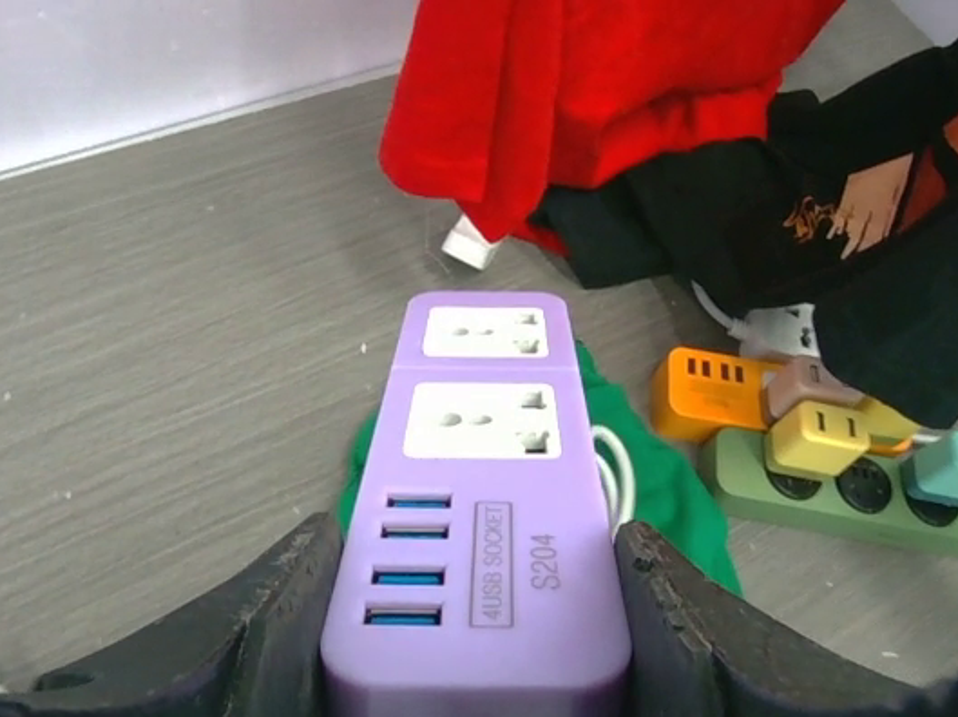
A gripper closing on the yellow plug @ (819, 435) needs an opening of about 0.05m.
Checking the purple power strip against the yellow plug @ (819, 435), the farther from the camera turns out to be the yellow plug.
